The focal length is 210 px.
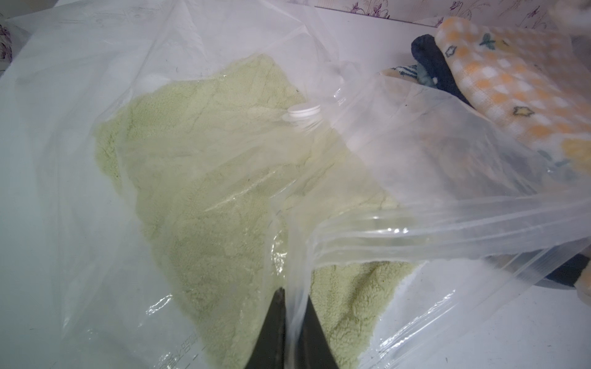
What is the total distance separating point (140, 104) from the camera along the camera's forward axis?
0.28 meters

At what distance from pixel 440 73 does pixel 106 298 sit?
44.8 cm

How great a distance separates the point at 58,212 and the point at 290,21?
0.44 m

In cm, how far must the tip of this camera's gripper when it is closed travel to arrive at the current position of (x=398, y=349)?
19.0

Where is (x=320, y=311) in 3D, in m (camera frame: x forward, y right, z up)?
(0.198, 0.026, -0.117)

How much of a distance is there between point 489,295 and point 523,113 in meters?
0.19

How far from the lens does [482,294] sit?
0.24 m

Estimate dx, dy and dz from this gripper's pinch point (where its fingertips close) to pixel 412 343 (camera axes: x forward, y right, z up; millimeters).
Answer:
(118, 123, -106)

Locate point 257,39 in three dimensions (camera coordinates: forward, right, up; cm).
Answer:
(35.9, -6.1, 23.2)

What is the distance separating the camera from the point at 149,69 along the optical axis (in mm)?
305

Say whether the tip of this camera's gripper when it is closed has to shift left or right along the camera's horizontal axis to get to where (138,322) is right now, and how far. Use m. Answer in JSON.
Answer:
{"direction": "left", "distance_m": 0.141}

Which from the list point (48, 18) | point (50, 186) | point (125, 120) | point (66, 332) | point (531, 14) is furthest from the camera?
point (531, 14)

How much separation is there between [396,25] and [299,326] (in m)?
0.62

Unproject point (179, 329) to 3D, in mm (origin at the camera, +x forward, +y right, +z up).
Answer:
(190, -104, -127)

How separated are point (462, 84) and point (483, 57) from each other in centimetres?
3.9

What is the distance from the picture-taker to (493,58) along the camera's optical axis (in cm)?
24.0

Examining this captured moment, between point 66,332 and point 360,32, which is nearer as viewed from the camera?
point 66,332

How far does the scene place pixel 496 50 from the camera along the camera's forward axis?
246mm

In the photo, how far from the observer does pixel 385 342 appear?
0.21 m

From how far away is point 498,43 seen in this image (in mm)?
253

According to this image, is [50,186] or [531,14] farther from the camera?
[531,14]

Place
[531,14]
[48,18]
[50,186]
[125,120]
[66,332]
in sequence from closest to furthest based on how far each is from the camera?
[66,332] → [50,186] → [125,120] → [48,18] → [531,14]

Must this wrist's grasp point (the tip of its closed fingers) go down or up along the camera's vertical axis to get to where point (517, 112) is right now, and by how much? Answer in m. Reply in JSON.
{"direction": "up", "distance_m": 0.114}

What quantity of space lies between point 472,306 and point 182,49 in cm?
51.3

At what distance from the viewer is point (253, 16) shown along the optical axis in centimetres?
39.1

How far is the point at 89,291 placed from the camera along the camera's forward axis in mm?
193

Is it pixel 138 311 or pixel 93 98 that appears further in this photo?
pixel 93 98
